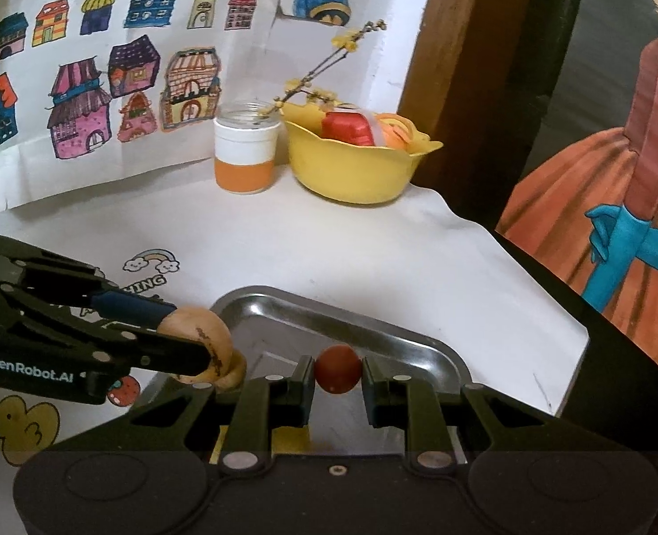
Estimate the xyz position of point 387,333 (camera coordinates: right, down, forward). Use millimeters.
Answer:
(44, 50, 247)

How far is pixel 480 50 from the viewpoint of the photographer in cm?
40.9

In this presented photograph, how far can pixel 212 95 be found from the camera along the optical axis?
35.9 cm

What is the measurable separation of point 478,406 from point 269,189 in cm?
40.2

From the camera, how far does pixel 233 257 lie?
0.32 metres

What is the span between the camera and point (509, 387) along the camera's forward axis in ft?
0.81

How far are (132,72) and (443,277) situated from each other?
414 mm

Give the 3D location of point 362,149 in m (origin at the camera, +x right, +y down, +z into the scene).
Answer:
(0.036, -0.129, 0.343)

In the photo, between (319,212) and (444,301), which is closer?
(444,301)

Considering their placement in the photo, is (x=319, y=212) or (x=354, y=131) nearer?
(x=354, y=131)

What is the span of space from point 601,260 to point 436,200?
0.38 m

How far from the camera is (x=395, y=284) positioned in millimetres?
327

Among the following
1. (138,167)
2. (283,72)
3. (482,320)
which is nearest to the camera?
(482,320)

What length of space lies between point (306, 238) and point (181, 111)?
0.729 feet

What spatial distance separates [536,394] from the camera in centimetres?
24.3

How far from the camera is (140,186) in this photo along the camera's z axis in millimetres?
366

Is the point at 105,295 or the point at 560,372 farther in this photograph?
the point at 560,372

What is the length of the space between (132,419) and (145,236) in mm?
303

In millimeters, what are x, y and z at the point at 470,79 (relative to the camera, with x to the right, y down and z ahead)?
(227, -310, 441)

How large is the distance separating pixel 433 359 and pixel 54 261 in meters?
0.27

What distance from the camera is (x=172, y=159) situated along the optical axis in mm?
372

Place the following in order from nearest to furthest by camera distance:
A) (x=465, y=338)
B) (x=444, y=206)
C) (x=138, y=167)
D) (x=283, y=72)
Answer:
(x=465, y=338) < (x=138, y=167) < (x=283, y=72) < (x=444, y=206)

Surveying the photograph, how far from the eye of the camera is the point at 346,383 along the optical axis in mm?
138
